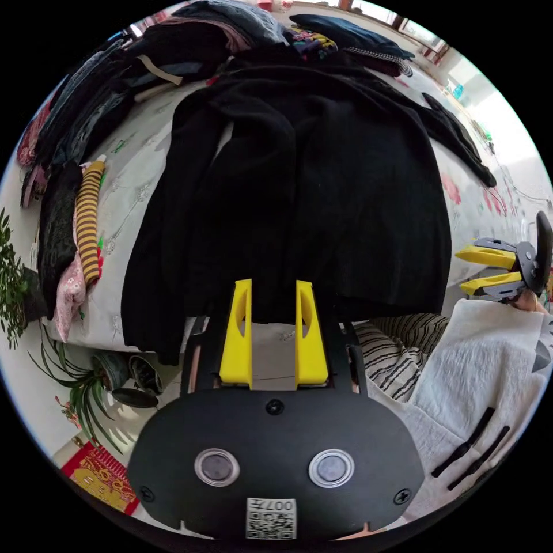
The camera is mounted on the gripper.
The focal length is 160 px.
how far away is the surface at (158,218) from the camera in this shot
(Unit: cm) approximately 21.7 centimeters
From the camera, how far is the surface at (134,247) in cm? approximately 21.1 centimeters
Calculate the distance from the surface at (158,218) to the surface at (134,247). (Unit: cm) approximately 6.8 centimeters
